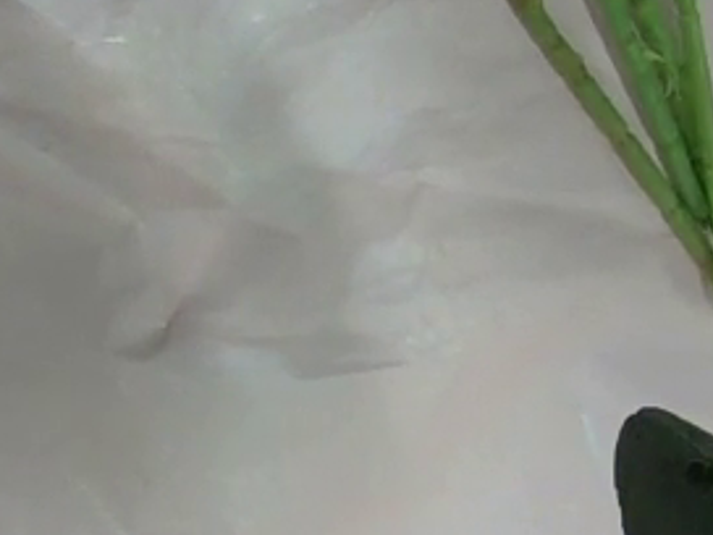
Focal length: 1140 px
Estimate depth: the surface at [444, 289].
Close to 25.8 cm.

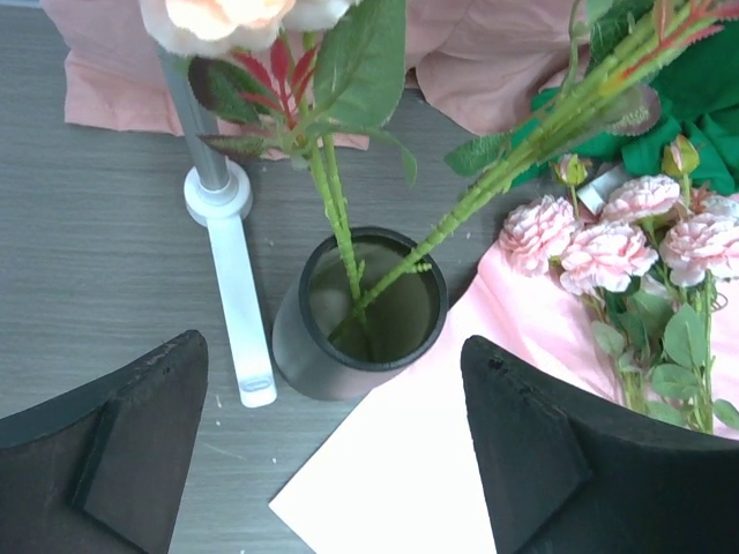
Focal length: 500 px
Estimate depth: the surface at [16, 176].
Close to 42.1 cm.

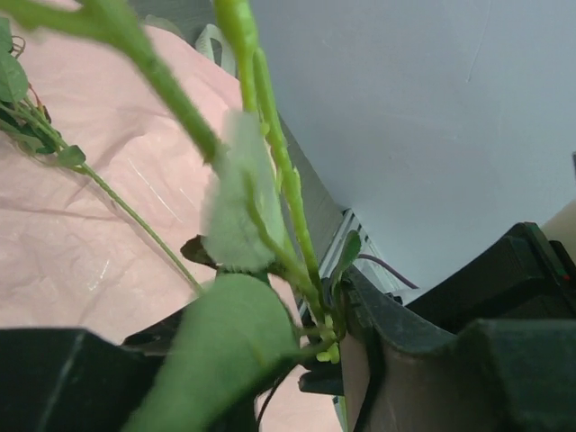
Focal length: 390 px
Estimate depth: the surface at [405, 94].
Close to 65.3 cm.

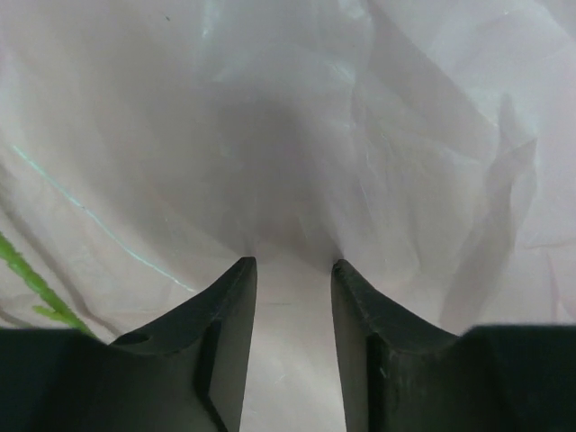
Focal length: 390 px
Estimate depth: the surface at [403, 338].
Close to 7.2 cm.

